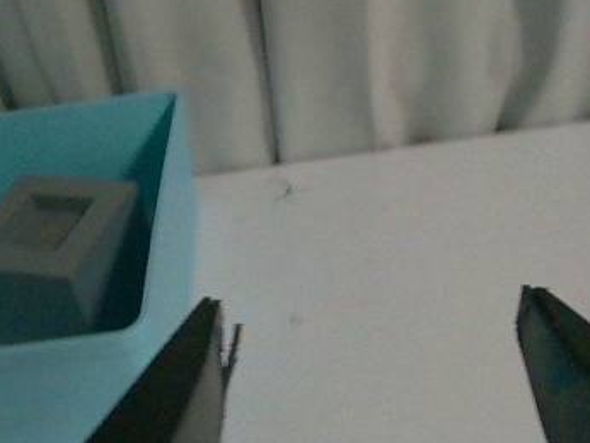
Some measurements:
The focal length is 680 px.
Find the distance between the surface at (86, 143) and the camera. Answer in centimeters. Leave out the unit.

52.6

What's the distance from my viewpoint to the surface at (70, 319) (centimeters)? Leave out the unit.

41.6

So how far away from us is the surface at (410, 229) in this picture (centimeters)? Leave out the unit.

52.2

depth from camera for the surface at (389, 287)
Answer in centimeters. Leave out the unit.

47.8

